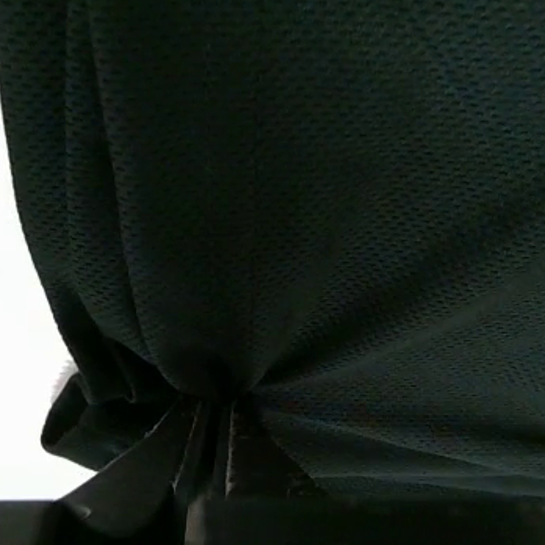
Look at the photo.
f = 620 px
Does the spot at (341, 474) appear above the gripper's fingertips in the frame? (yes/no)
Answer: No.
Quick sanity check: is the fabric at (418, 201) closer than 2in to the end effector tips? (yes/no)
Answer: No.
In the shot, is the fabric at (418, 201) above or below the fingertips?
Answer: Above.
